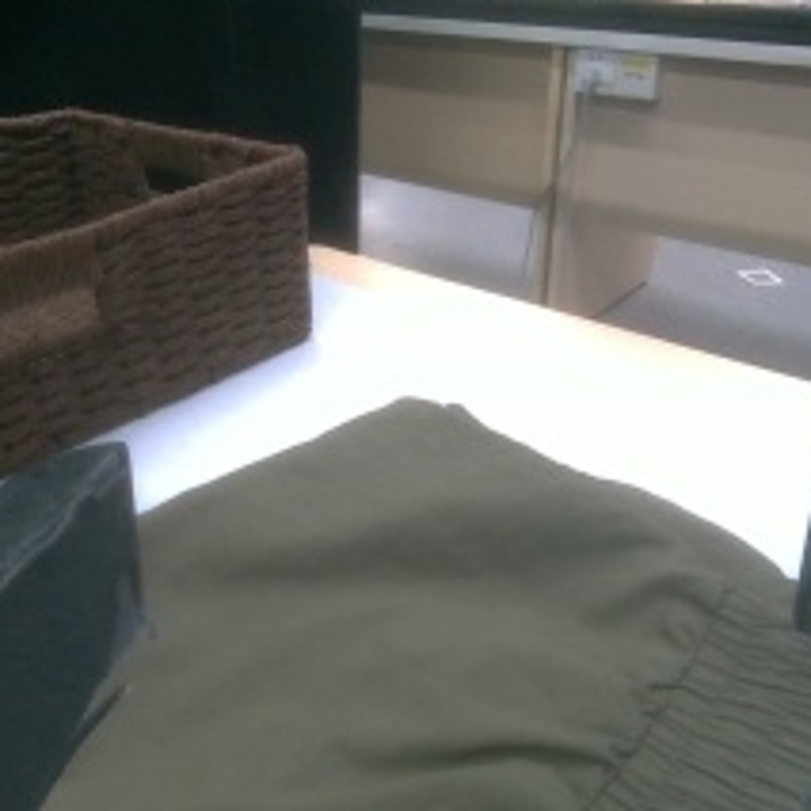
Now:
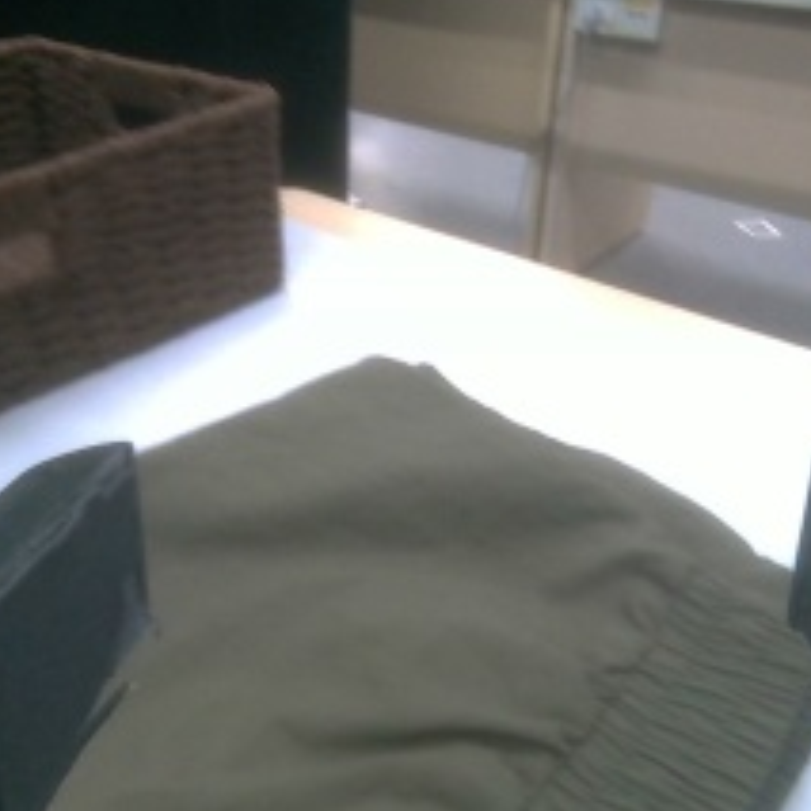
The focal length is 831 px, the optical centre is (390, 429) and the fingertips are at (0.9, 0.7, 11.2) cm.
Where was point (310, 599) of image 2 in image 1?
[356, 627]
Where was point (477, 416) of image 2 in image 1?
[508, 451]
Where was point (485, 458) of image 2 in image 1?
[519, 490]
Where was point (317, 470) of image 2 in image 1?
[357, 504]
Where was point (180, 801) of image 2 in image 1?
out of view
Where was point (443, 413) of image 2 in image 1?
[475, 448]
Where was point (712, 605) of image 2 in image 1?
[748, 623]
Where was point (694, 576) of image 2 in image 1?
[729, 597]
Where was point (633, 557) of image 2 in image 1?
[669, 580]
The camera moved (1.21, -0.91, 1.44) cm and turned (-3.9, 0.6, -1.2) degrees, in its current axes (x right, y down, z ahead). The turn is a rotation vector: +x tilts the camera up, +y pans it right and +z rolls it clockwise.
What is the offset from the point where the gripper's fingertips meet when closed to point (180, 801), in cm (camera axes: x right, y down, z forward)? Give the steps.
Same point in image 1: out of view, so can't triangulate
Depth ≈ 23.5 cm
Right of the camera = (x - centre x) * depth / focal length = (180 - 390) * 23.5 / 831 = -5.9 cm
Down from the camera = (y - centre y) * depth / focal length = (801 - 429) * 23.5 / 831 = 10.5 cm
Offset = (right, down, depth) - fingertips = (-5.9, 10.5, 23.5) - (0.9, 0.7, 11.2) = (-6.8, 9.8, 12.3) cm
Between the fingers? no
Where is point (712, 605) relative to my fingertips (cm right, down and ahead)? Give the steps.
Same point in image 1: (748, 623)
Lens distortion: small
Corrected for the turn = (748, 623) rotated by (3.9, -0.6, 1.2) degrees = (729, 571)
Shift in y = 571 - 605 = -34 px
Pixels from centre = 571 - 429 = 142 px
Depth = (focal length * move down - pixels from centre * move ahead) / shift = (831 * (-0.91) - 142 * 1.44) / (-34) = (-756.21 - 204.48) / (-34) = -960.69 / (-34) = 28.3 cm
Right of the camera = (x - centre x) * depth / focal length = (712 - 390) * 28.3 / 831 = 11.0 cm
Down from the camera = (y - centre y) * depth / focal length = (605 - 429) * 28.3 / 831 = 6.0 cm
Offset = (right, down, depth) - fingertips = (11.0, 6.0, 28.3) - (0.9, 0.7, 11.2) = (10.1, 5.3, 17.1) cm
Between the fingers? no
